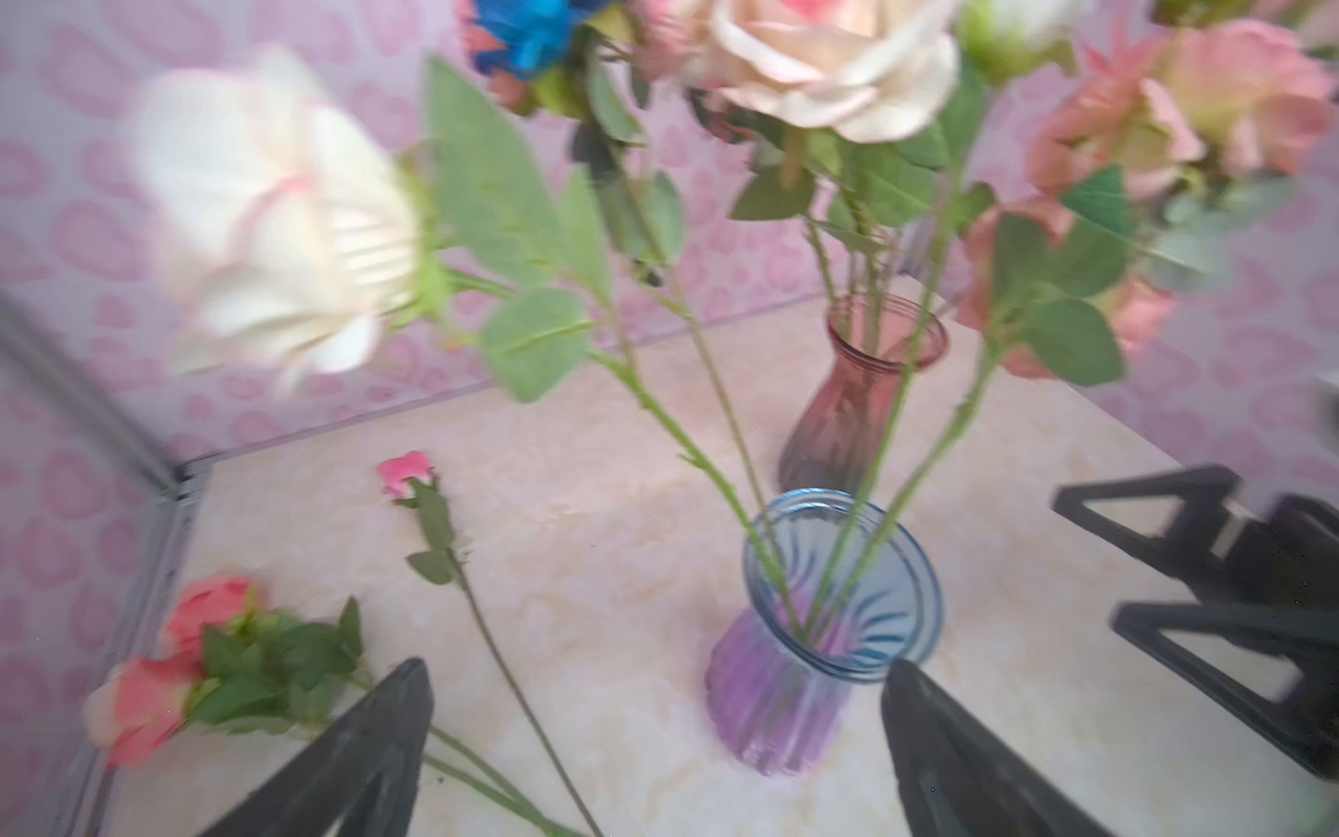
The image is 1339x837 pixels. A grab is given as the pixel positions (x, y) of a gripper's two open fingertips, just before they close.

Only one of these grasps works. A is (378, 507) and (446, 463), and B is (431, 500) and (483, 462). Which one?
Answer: A

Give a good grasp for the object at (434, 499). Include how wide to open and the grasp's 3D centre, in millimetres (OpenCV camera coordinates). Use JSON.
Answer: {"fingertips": [[404, 523], [450, 497]], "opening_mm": 51, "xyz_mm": [-251, 97, 518]}

